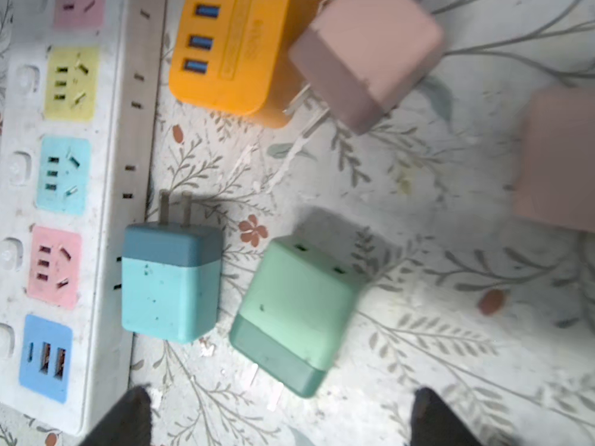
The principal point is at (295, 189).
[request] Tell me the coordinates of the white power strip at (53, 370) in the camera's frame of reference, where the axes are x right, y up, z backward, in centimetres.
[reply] (-11.1, -8.4, -19.4)
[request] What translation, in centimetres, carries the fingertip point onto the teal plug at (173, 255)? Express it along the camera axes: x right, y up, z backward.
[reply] (-4.8, 2.2, -7.9)
